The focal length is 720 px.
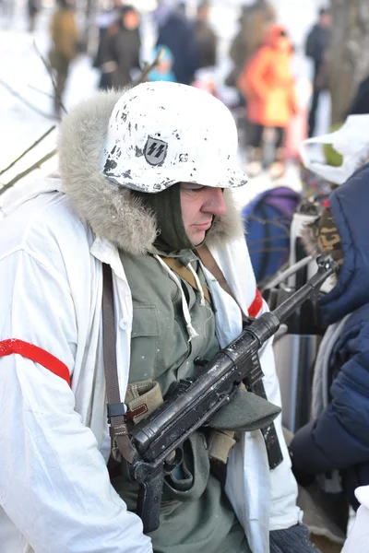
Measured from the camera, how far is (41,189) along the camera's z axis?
2.06 m

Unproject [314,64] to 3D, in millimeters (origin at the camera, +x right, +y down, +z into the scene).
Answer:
(2135, -3488, 11891)

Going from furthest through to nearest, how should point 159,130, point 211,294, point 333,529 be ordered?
point 333,529 > point 211,294 > point 159,130

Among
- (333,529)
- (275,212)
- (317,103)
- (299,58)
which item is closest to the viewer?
(333,529)

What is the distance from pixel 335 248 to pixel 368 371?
538 millimetres

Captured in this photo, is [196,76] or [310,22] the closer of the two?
[196,76]

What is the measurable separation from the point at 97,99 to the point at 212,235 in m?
0.57

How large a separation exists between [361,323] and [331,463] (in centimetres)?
56

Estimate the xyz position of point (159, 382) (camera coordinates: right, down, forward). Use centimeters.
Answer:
(-7, 31, 212)

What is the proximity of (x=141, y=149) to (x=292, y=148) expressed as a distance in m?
9.13

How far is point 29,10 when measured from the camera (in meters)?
14.6

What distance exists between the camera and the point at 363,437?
8.39 feet

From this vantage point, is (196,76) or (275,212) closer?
(275,212)

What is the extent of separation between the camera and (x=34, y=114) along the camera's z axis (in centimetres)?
714

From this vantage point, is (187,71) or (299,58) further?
(299,58)

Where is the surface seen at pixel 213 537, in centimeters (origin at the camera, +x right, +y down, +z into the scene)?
(9, 79, 218)

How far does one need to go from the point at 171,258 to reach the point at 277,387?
2.30ft

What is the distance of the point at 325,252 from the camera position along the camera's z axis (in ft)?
9.37

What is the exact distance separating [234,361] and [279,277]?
1.13 meters

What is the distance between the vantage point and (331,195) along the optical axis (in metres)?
2.82

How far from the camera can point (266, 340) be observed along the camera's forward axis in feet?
7.82

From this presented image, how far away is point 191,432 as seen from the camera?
208 centimetres

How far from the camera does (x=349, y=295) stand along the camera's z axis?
274cm
